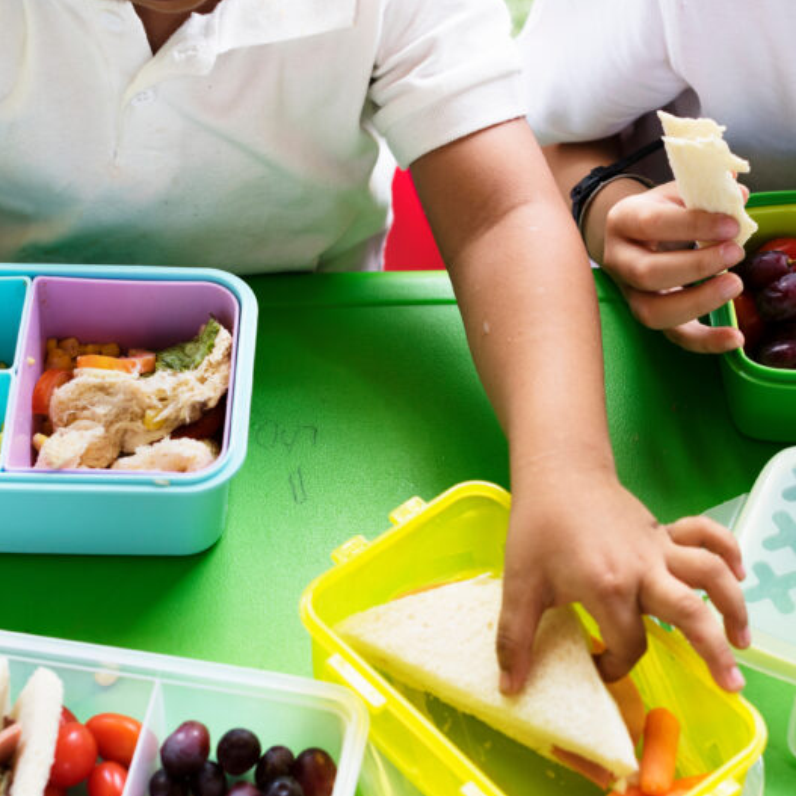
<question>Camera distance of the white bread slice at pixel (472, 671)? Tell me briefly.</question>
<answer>The white bread slice at pixel (472, 671) has a depth from the camera of 72.5 cm.</answer>
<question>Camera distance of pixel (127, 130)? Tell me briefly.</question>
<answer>Pixel (127, 130) has a depth from the camera of 86.0 cm.</answer>
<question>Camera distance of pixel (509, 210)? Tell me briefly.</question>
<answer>Pixel (509, 210) has a depth from the camera of 84.3 cm.</answer>
